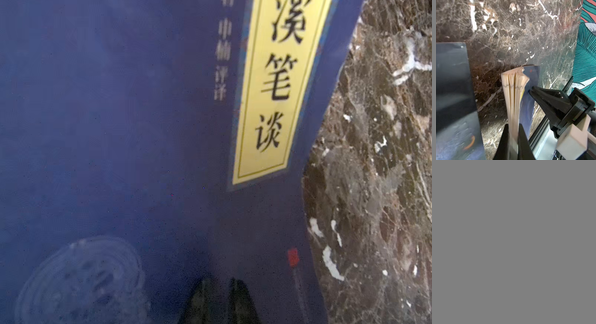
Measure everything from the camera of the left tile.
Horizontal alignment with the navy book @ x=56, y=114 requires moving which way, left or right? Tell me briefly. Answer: Aligning the TCP with the navy book @ x=56, y=114 requires a shift to the left.
